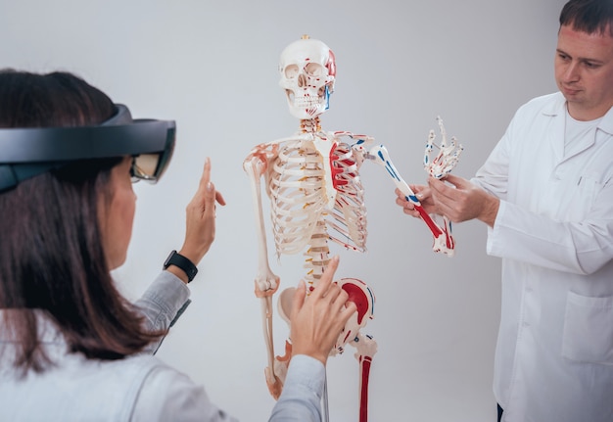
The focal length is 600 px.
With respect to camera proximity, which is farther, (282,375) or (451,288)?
(451,288)

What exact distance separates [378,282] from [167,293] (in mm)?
1431

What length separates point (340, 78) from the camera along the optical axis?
257cm

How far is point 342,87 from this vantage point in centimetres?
257

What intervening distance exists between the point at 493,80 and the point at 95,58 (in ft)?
5.61

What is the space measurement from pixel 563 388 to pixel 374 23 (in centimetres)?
162

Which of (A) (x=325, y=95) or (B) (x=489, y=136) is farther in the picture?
(B) (x=489, y=136)

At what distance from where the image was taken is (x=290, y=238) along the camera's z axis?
172 cm

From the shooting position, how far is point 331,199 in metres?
1.65

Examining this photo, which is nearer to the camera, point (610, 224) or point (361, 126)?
point (610, 224)

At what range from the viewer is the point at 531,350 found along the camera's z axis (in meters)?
1.77

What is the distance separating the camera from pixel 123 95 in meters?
2.45

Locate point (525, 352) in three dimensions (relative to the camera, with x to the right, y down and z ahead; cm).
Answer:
(65, 42, 178)

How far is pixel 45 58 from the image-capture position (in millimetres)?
2352

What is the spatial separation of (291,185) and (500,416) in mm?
1098

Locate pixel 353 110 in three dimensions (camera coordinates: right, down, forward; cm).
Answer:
(20, -44, 259)

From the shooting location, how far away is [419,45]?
2.61 meters

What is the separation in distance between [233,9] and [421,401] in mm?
1852

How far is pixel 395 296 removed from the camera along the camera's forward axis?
8.90ft

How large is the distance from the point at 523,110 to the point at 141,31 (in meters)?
1.50

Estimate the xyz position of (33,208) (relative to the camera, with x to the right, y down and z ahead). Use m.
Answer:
(-0.37, 0.00, 0.81)
